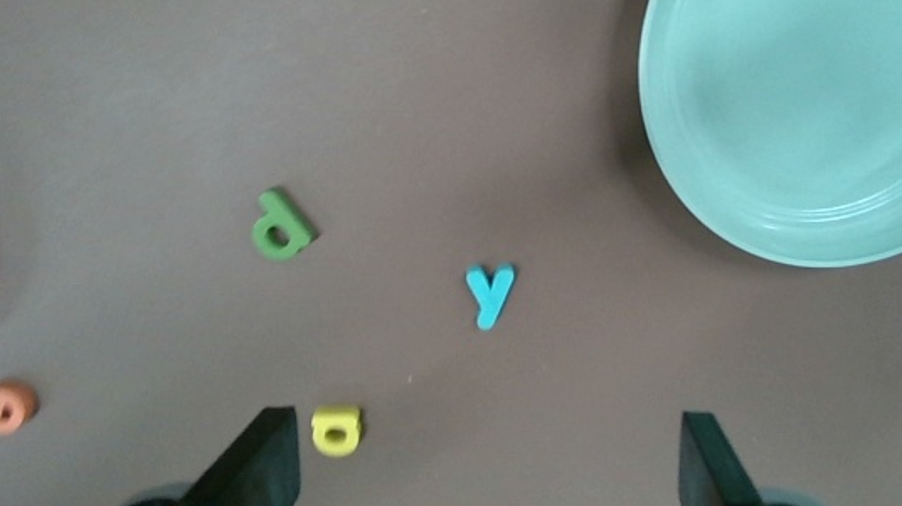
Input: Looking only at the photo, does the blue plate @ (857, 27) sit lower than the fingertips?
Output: no
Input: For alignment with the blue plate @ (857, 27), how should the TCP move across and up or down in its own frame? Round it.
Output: right 16 cm, up 12 cm
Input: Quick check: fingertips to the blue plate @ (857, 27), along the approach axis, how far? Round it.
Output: 16 cm
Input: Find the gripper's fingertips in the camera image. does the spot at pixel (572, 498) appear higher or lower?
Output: lower
